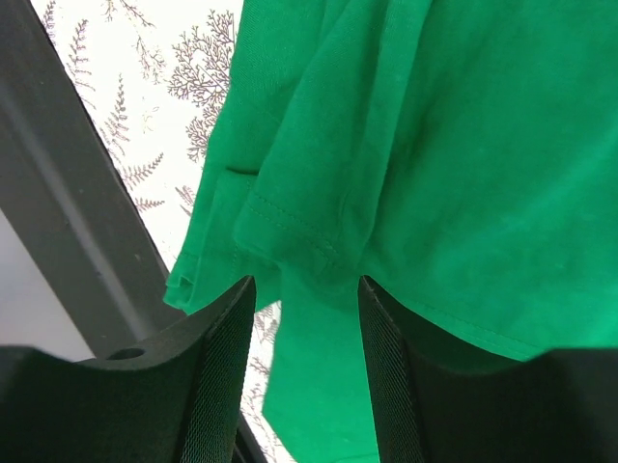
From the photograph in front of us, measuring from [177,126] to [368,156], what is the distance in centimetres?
10.5

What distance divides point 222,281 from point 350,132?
4.00 inches

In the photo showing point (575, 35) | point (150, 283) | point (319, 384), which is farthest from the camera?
point (150, 283)

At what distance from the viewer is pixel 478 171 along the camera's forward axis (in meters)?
0.133

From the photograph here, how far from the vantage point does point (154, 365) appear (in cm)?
6.3

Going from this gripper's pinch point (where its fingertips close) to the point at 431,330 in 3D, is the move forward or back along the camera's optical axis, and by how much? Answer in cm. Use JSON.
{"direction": "back", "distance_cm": 5.9}

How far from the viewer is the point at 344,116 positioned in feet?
0.451

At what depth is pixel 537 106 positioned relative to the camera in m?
0.120

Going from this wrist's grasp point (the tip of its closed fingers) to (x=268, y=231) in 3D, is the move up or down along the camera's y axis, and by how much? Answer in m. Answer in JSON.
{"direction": "up", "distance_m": 0.021}

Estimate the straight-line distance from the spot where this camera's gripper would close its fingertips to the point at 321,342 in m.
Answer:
0.065

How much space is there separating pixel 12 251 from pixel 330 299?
0.263 m

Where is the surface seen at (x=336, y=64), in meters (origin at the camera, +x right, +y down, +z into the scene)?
(0.009, -0.059, 0.129)

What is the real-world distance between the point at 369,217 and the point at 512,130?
0.188 ft

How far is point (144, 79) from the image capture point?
186 millimetres

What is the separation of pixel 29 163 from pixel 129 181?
8.1 cm

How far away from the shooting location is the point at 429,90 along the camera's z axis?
13.2 centimetres

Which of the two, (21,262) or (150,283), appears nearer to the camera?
(150,283)

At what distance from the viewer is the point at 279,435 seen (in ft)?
0.838

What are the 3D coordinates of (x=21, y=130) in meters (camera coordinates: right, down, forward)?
(-0.177, -0.065, 0.231)

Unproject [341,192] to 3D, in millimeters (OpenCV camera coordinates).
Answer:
(13, -17, 152)

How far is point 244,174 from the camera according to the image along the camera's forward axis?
0.571ft

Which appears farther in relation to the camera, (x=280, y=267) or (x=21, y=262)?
(x=21, y=262)

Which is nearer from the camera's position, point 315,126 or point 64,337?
point 315,126

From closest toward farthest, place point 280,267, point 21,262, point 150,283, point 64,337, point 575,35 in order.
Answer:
point 575,35
point 280,267
point 150,283
point 21,262
point 64,337

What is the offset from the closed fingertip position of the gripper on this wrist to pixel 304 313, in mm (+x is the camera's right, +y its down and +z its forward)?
(-1, 20, 44)

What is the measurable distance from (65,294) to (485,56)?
31.2 cm

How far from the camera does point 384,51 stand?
12.2 centimetres
